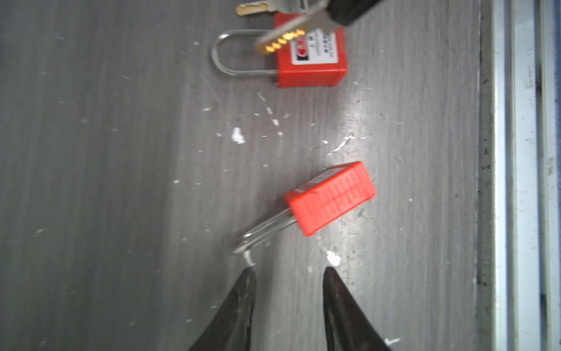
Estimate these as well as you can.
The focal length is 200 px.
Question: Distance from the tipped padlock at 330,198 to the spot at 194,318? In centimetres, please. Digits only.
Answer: 11.5

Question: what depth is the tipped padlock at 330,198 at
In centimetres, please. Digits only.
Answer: 10.6

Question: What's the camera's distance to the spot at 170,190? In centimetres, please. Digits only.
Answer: 13.0

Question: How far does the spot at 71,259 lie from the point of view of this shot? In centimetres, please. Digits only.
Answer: 12.1

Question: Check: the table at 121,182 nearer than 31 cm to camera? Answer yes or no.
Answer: Yes

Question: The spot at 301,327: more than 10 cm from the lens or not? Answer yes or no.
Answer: Yes

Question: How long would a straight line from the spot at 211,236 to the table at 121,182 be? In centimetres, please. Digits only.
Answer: 6.7

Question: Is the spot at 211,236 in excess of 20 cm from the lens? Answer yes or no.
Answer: No

